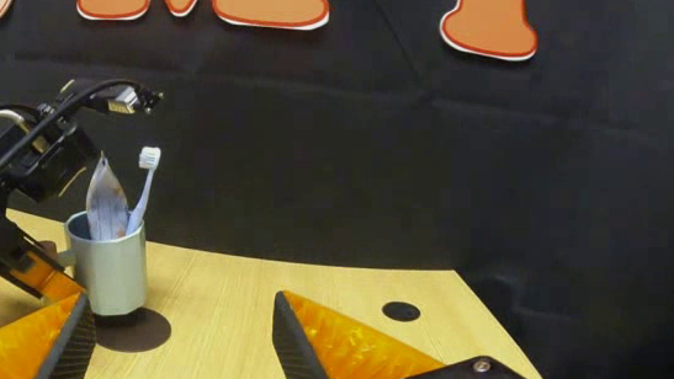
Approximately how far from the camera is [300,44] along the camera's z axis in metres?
0.47

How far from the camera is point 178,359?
327mm

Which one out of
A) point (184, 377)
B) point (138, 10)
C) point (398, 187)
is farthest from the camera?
point (398, 187)

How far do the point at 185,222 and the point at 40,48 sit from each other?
39.8cm

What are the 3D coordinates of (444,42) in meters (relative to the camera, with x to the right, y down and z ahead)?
(0.157, -0.204, 0.482)

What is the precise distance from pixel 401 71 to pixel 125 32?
385mm

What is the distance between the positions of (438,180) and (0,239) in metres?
0.53

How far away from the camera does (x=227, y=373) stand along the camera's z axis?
0.33m

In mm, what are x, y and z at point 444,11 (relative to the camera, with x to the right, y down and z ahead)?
(162, -247, 466)

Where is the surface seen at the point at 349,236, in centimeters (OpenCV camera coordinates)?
(2.2, 8.0, 59.9)

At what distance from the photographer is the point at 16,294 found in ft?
1.07

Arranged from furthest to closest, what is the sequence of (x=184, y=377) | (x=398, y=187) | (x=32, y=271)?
1. (x=398, y=187)
2. (x=184, y=377)
3. (x=32, y=271)

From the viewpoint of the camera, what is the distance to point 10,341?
0.278 ft

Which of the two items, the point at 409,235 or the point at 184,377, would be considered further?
the point at 409,235

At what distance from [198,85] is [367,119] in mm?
233

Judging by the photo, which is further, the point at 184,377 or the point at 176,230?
the point at 176,230

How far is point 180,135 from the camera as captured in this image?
0.52 meters

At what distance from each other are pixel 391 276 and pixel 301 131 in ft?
0.96

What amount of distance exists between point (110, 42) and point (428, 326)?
618 mm

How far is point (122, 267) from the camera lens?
1.000 ft

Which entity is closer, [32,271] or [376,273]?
[32,271]

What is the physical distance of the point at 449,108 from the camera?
0.52 m

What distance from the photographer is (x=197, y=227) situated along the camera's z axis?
58.0 centimetres
